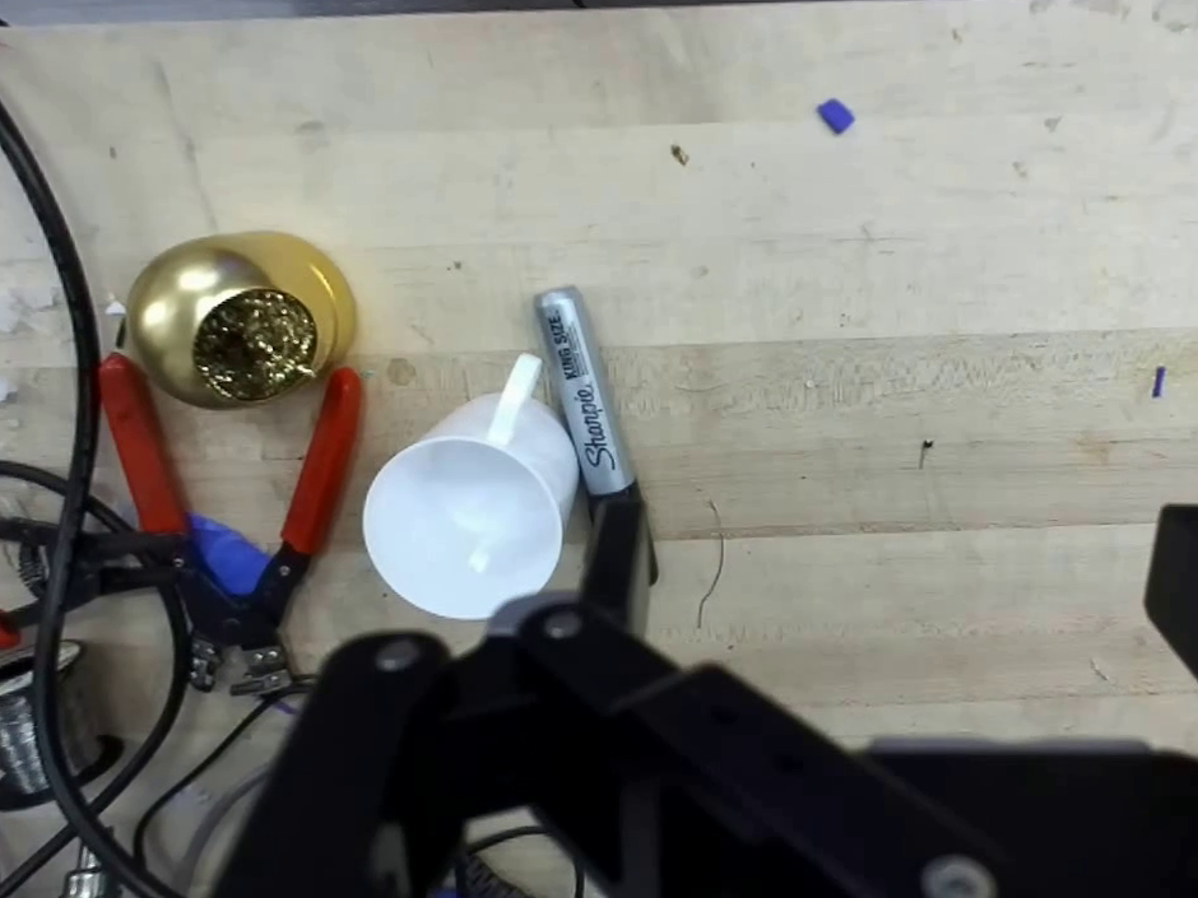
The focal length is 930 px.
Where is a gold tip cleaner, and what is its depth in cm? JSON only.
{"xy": [244, 317], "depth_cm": 34.6}
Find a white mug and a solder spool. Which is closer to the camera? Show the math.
White mug: at (467, 527), depth ≈ 34.4 cm
Solder spool: at (14, 720), depth ≈ 40.8 cm
Depths: 34.4 < 40.8
Closer to the camera: white mug
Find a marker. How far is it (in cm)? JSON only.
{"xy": [584, 395], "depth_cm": 39.4}
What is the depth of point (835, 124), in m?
0.385
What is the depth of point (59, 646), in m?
0.396
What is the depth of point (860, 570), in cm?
44.2
